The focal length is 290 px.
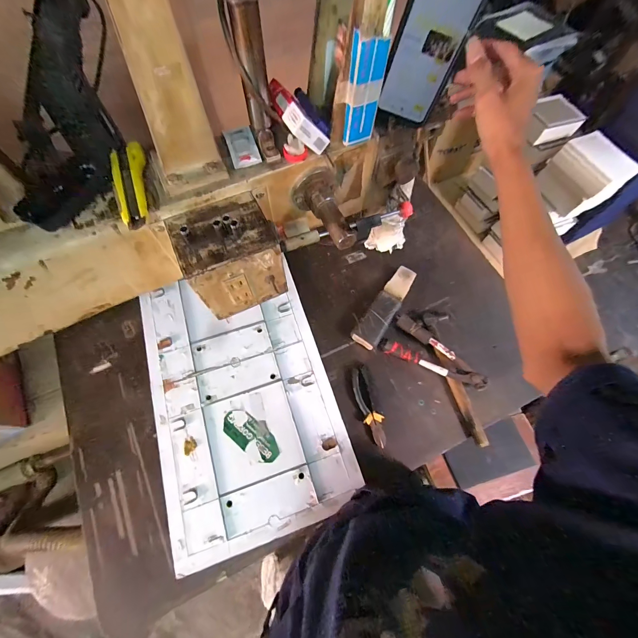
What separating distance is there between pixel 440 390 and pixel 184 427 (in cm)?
50.9

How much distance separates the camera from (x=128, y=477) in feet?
1.734

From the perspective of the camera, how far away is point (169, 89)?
11.34 inches

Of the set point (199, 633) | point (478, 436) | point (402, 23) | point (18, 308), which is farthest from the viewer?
point (199, 633)

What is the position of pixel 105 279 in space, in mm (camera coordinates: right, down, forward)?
(-302, -56, 415)

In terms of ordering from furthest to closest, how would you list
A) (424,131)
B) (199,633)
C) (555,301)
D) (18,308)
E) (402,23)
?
(199,633) > (424,131) > (18,308) > (402,23) > (555,301)

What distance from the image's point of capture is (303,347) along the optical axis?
61.4 centimetres

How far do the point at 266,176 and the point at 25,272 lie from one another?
0.311 meters

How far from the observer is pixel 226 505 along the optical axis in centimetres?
50.2

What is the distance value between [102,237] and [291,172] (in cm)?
25.4

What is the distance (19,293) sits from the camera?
1.202 ft

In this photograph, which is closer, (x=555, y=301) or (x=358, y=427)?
(x=555, y=301)

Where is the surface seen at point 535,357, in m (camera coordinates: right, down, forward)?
(0.242, 0.043, 0.327)

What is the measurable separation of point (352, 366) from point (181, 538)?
16.39 inches

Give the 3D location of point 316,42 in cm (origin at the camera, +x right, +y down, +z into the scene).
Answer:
(-0.3, -34.2, 36.2)

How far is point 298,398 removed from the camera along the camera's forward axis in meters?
0.573

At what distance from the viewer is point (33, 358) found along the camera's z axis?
0.780 meters

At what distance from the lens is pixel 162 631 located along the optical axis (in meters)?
1.062

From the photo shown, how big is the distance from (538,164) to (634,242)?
1184 mm

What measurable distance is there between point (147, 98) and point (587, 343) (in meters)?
0.493

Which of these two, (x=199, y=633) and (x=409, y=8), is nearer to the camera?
(x=409, y=8)

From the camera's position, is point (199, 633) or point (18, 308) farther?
point (199, 633)

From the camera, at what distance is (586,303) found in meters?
0.304
